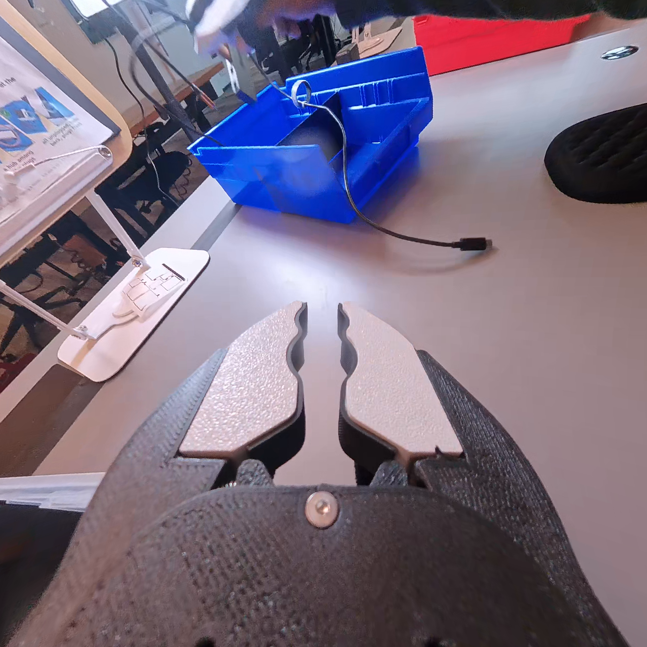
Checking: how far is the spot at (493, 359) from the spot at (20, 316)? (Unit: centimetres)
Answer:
276.9 cm
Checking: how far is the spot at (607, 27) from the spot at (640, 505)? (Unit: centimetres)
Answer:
75.1 cm
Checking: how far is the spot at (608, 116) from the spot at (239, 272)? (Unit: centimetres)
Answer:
43.4 cm
